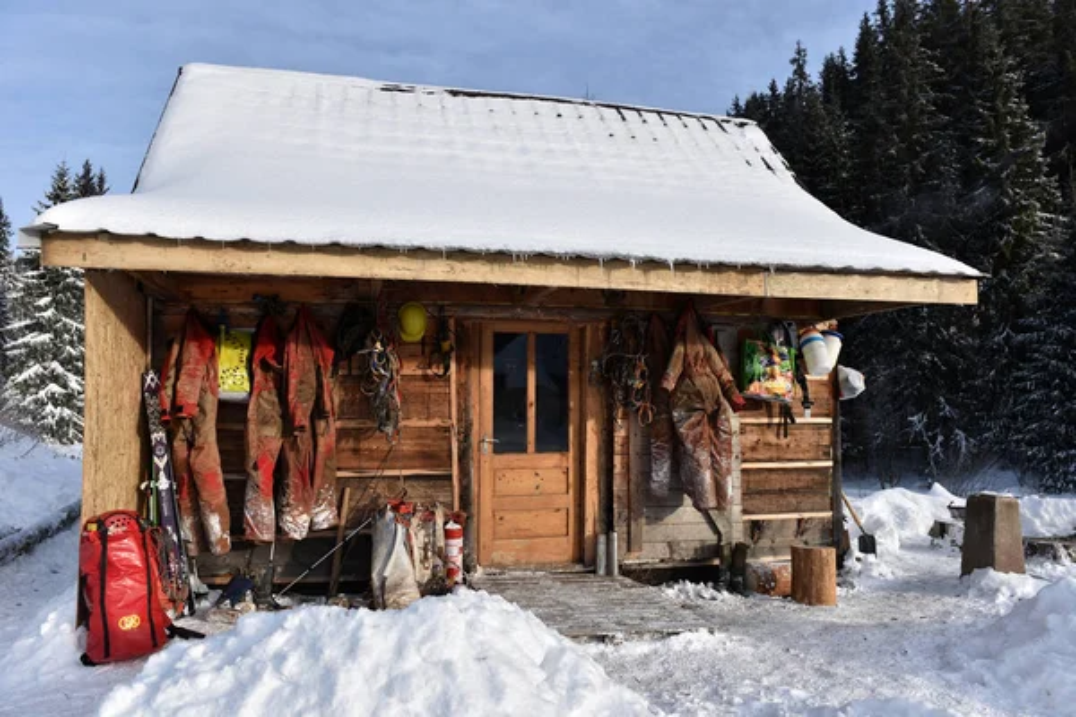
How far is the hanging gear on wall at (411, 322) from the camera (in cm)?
631.2
